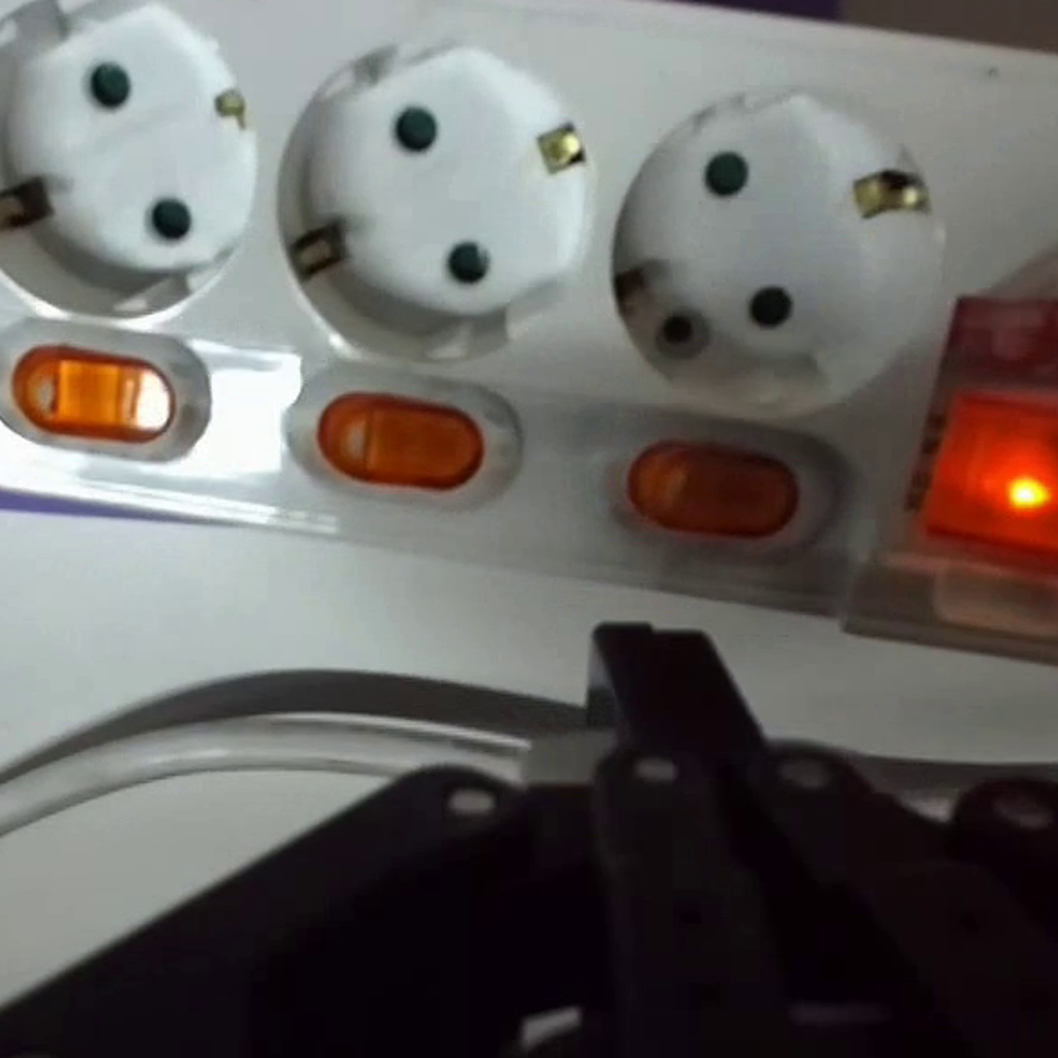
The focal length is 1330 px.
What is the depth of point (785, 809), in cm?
12.3
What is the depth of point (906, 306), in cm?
16.8
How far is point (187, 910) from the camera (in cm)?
10.5
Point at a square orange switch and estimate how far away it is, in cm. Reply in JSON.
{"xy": [1035, 447], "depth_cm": 17.0}
